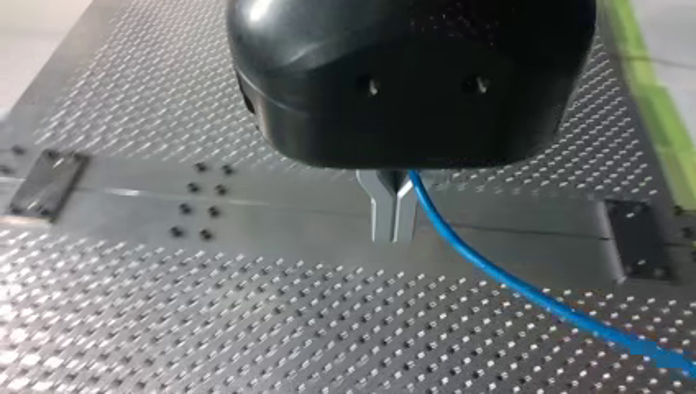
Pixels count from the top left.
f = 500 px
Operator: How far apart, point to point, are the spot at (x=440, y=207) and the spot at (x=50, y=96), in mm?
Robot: Somewhere around 506 mm.
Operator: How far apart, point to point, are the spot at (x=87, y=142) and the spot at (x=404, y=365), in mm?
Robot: Somewhere around 440 mm.
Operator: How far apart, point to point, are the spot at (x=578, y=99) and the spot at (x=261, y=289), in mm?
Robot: Somewhere around 477 mm.
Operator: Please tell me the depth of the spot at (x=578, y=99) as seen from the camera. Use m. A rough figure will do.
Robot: I'd estimate 0.66 m.
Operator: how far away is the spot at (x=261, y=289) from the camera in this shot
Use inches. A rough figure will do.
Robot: Close to 19 in.
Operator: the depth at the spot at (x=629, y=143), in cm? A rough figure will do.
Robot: Its depth is about 61 cm.
